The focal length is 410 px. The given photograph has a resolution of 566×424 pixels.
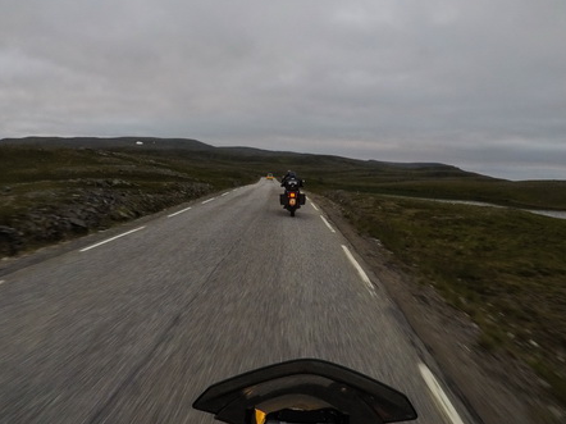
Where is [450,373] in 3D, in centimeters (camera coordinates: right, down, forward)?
(178, 173, 473)

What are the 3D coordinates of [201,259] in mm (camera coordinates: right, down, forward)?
(-1856, 1062, 9190)

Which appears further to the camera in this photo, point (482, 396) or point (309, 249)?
point (309, 249)

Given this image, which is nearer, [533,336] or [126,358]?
[126,358]

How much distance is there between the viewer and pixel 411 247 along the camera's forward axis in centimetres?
1329

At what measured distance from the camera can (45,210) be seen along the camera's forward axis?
13486mm

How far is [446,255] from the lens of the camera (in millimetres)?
12565

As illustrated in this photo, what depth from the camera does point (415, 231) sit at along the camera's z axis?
17412 mm

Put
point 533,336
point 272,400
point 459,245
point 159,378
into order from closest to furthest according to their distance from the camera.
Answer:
point 272,400 → point 159,378 → point 533,336 → point 459,245

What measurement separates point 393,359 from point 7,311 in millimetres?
5155

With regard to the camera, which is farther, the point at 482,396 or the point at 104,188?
the point at 104,188

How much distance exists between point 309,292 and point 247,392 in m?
5.20

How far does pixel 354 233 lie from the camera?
1533cm

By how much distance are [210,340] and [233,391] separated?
304 centimetres

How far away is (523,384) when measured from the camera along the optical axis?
4.86 meters

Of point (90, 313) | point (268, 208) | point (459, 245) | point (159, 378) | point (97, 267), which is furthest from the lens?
point (268, 208)

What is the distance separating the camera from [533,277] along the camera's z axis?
10.7 metres

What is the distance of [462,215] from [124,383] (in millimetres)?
24402

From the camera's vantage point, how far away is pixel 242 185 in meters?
54.4

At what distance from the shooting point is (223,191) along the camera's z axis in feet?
123

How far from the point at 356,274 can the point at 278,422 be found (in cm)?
709

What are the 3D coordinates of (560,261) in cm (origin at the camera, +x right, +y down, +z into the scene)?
(807, 142, 1287)

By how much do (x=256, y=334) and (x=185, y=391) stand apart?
1.53 metres
